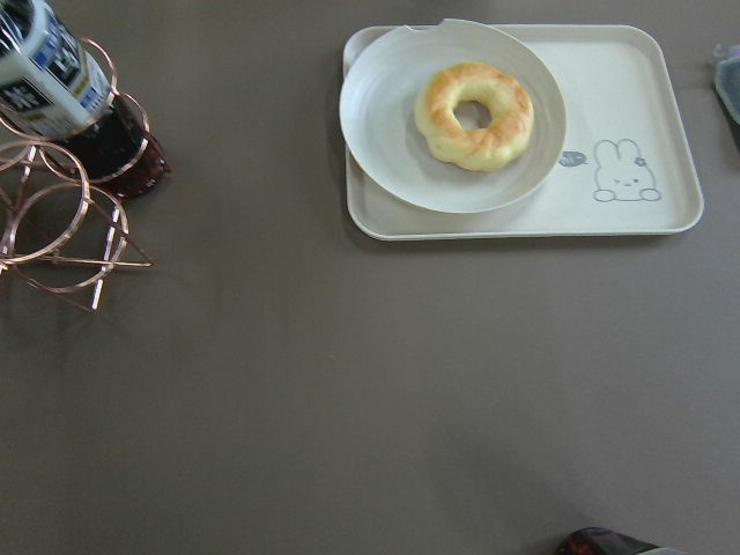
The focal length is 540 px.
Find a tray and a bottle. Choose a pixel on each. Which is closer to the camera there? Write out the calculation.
Tray: at (626, 135), depth ≈ 49.7 cm
Bottle: at (58, 97), depth ≈ 32.8 cm
Compare the depths: 32.8 < 49.7
Closer: bottle
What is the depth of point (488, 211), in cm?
46.7
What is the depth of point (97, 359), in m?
0.422
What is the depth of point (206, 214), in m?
0.463
